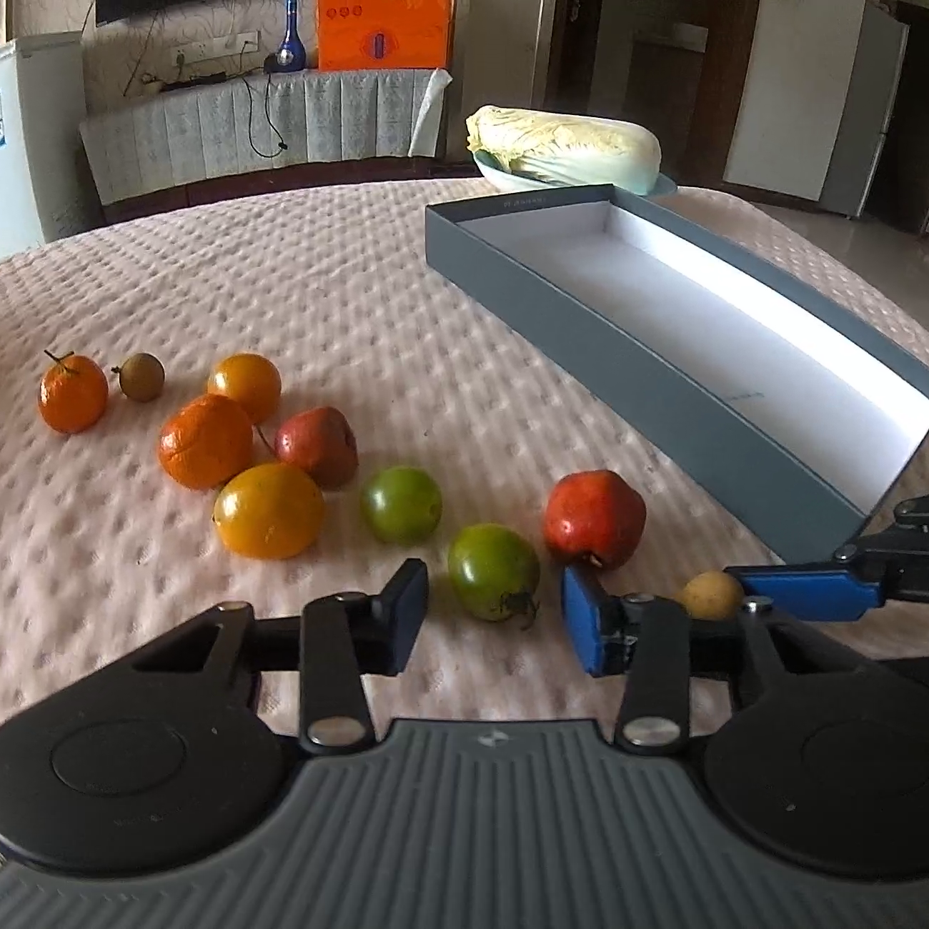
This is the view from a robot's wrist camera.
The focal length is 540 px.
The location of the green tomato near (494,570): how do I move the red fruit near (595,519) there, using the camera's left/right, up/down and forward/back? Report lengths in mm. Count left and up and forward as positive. +31, -14, -9
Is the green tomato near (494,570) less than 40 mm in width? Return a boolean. true
